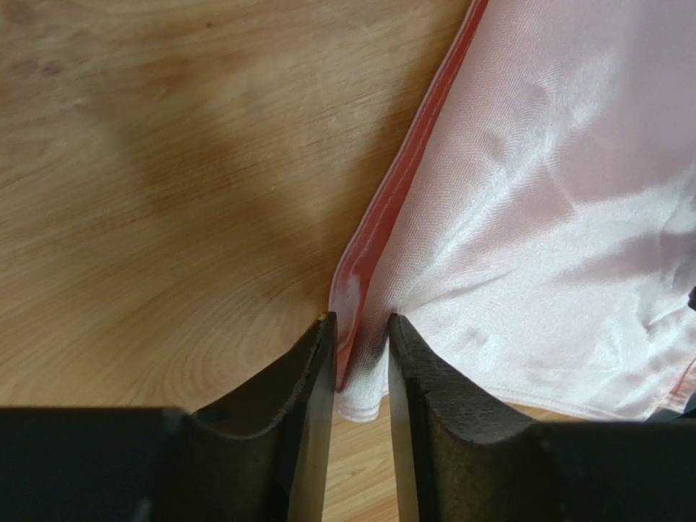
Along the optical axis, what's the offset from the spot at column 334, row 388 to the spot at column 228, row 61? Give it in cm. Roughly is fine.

-5

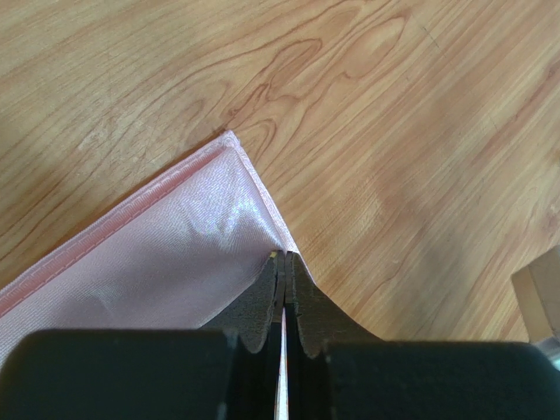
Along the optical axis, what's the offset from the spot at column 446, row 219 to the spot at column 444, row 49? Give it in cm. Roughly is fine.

-4

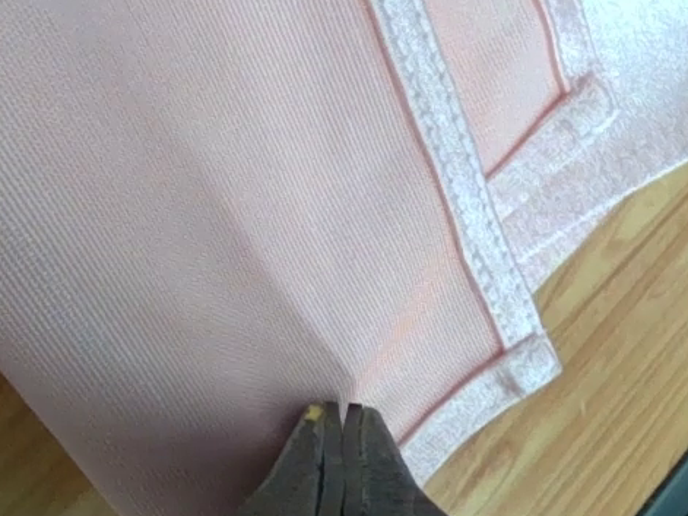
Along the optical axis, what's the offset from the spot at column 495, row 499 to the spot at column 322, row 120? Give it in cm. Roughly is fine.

-5

